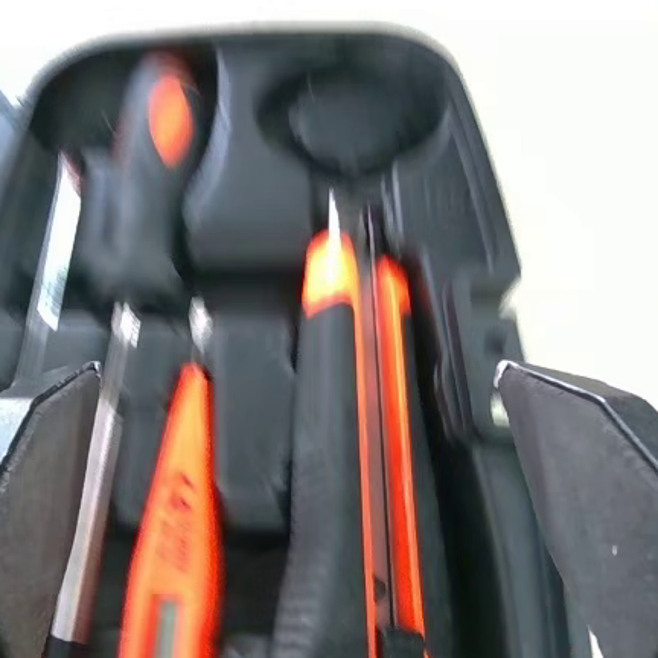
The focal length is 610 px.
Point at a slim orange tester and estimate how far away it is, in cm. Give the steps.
Pixel: (169, 547)
Edge pixels: (141, 524), (219, 533)
Apparent size = sqrt((219 - 141)^2 + (533 - 524)^2) = 79 px
True size ≈ 1.7 cm
Distance from the camera = focal length * true size / apparent size = 610 * 1.7 / 79 = 13.1 cm
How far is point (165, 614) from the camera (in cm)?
12.2
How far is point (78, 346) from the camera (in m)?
0.16
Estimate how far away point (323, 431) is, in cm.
13.2
